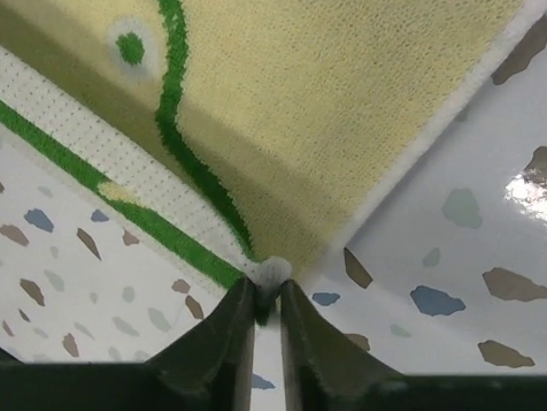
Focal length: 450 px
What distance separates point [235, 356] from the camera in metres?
I'd say 0.084 m.

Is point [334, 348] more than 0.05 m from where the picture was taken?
yes

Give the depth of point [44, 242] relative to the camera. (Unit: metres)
Roughly 0.233 m from the viewpoint.

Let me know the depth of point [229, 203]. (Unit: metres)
Maybe 0.169 m.

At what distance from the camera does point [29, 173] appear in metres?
0.214 m from the camera.

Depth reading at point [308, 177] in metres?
I'd say 0.155 m.

